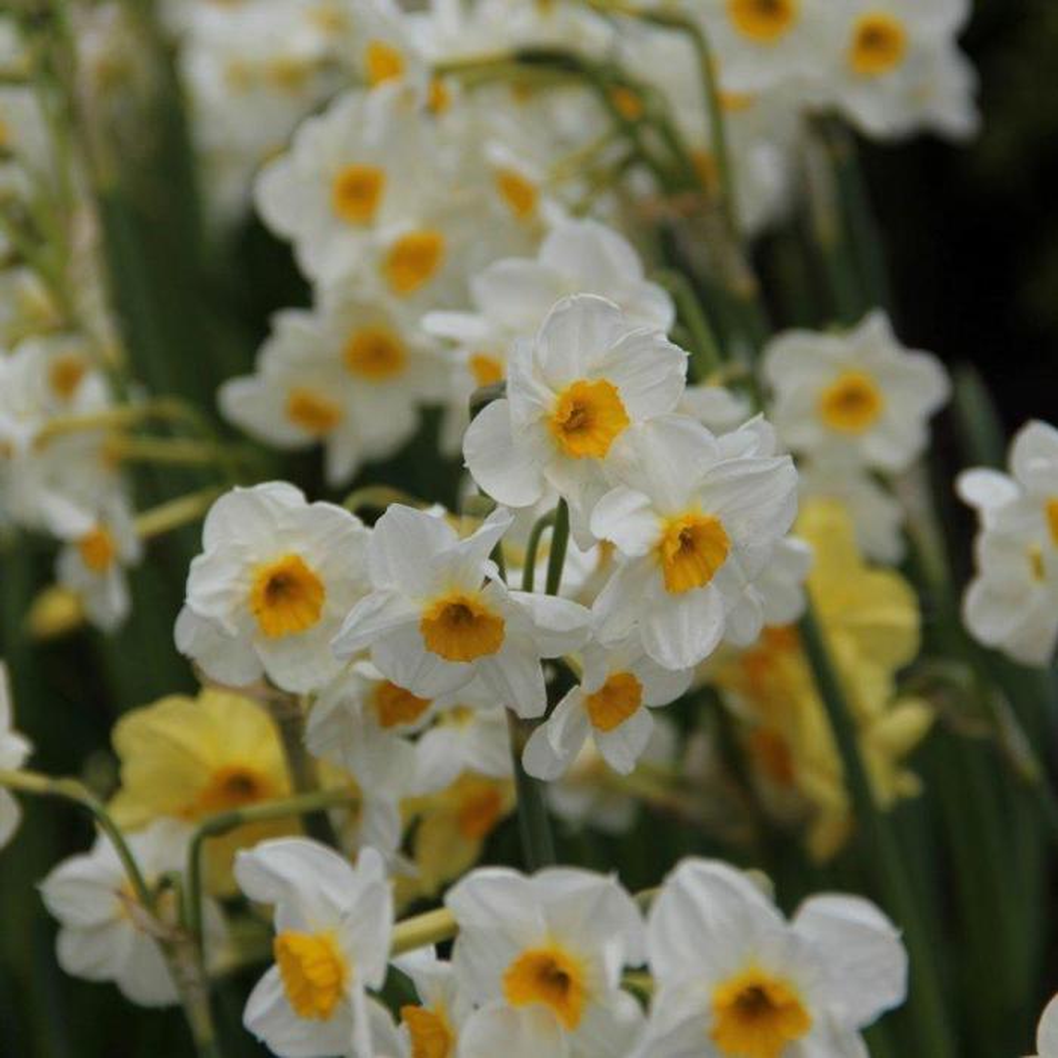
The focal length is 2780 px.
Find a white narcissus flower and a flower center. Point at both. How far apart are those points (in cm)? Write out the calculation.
White narcissus flower: pixel (455, 612), depth ≈ 48.2 cm
Flower center: pixel (310, 972), depth ≈ 47.6 cm
Difference in the image plane ≈ 6.6 cm
Depth difference = 48.2 − 47.6 = 0.6 cm
Distance = √(difference in the image plane² + depth difference²) = √(6.6² + 0.6²) = 6.6 cm
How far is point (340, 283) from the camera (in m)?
0.70
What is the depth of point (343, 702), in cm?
51.1
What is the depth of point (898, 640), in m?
0.66
